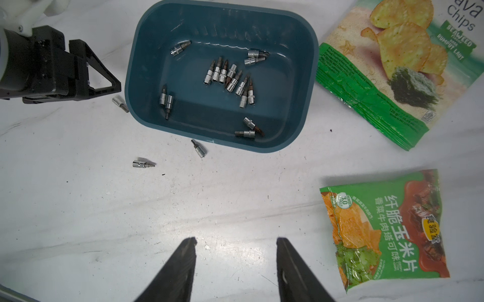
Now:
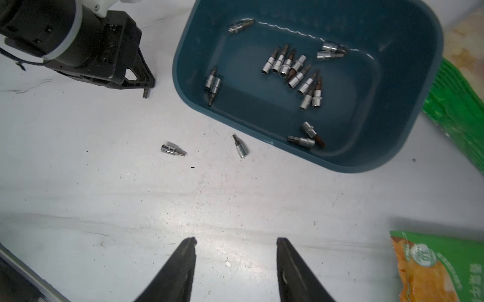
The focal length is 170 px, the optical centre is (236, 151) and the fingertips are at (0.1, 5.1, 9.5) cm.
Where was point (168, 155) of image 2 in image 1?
[140, 168]
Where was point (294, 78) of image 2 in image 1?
[230, 84]
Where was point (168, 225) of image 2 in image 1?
[152, 228]
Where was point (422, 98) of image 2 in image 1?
[311, 82]
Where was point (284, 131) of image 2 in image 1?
[231, 128]
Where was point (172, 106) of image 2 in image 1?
[135, 126]
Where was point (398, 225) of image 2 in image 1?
[328, 183]
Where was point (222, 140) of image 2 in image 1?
[183, 146]
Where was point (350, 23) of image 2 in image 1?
[261, 34]
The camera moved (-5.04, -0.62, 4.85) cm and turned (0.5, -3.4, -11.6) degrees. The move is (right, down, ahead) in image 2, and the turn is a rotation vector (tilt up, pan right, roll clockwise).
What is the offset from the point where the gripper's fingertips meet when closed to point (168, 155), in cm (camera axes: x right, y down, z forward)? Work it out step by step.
Same point in image 1: (140, 168)
Lens distortion: small
Corrected for the turn = (140, 168) rotated by (-0.5, 3.4, 11.6) degrees = (151, 151)
Shift in x = 151 - 168 = -17 px
Pixels from centre = 151 - 236 = -85 px
Depth = (focal length * move right - pixels from centre * move ahead) / shift = (170 * (-5.04) - (-85) * 4.85) / (-17) = (-856.8 - (-412.25)) / (-17) = -444.55 / (-17) = 26.2 cm
Right of the camera = (x - centre x) * depth / focal length = (168 - 236) * 26.2 / 170 = -10.5 cm
Down from the camera = (y - centre y) * depth / focal length = (155 - 151) * 26.2 / 170 = 0.6 cm
Offset = (right, down, depth) - fingertips = (-10.5, 0.6, 26.2) - (0.1, 5.1, 9.5) = (-10.6, -4.5, 16.7) cm
Is that point where the fingertips would close? no
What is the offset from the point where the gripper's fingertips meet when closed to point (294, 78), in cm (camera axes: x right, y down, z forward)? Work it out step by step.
Same point in image 1: (230, 84)
Lens distortion: small
Corrected for the turn = (230, 84) rotated by (-0.5, 3.4, 11.6) degrees = (253, 87)
Shift in x = 253 - 294 = -41 px
Pixels from centre = 253 - 236 = 17 px
Depth = (focal length * move right - pixels from centre * move ahead) / shift = (170 * (-5.04) - 17 * 4.85) / (-41) = (-856.8 - 82.45) / (-41) = -939.25 / (-41) = 22.9 cm
Right of the camera ~ 7.8 cm
Down from the camera ~ -9.2 cm
Offset = (right, down, depth) - fingertips = (7.8, -9.2, 22.9) - (0.1, 5.1, 9.5) = (7.7, -14.3, 13.4) cm
Is that point where the fingertips would close? no
